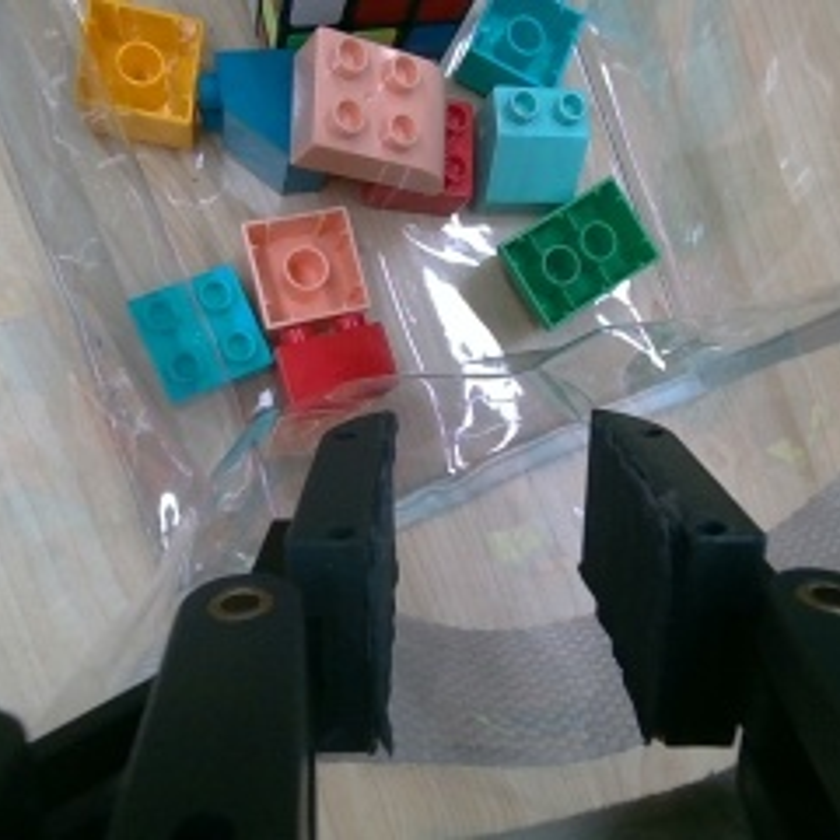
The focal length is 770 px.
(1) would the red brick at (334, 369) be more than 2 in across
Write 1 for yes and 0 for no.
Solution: 0
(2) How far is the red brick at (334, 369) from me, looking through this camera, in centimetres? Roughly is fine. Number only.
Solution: 22
